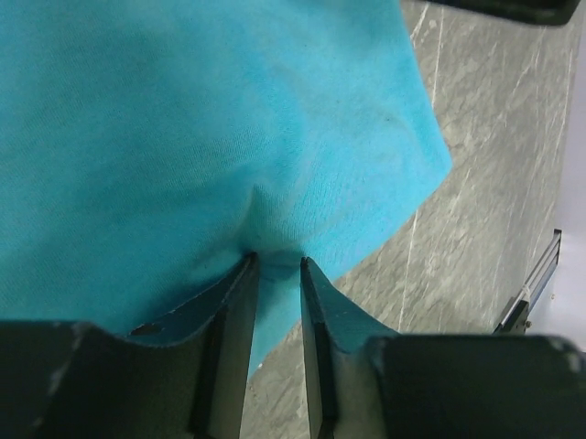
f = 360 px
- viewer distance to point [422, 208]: 0.27 metres
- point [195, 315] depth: 0.08 metres
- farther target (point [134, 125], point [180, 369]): point [134, 125]
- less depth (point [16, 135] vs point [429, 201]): point [16, 135]
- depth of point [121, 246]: 0.10 metres
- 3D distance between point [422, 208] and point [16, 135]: 0.24 metres
